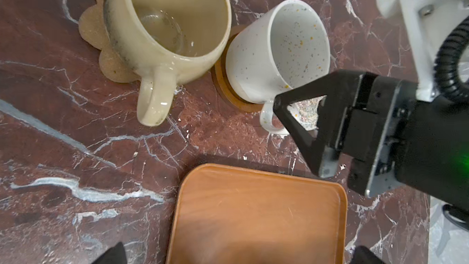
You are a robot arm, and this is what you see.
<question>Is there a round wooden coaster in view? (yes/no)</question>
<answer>Yes.</answer>
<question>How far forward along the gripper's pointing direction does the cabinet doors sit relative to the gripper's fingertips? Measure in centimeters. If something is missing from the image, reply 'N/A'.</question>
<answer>N/A</answer>
